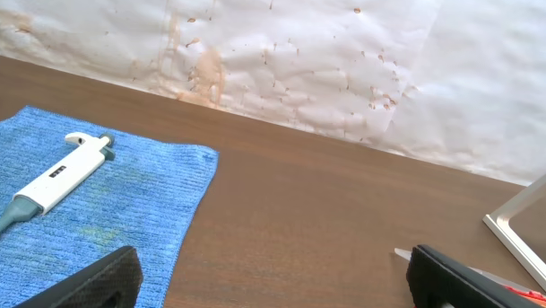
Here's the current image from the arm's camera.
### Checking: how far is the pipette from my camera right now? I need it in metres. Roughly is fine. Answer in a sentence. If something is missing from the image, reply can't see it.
The camera's distance to the pipette comes out to 0.30 m.

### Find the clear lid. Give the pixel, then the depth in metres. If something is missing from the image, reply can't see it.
can't see it

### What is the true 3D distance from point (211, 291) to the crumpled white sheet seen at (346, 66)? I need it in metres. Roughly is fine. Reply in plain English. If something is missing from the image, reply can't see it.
Straight-line distance, point (211, 291) to the crumpled white sheet seen at (346, 66): 0.47 m.

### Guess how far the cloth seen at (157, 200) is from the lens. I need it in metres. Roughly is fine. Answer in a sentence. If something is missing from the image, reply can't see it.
From where the picture was taken, the cloth seen at (157, 200) is about 0.33 m away.

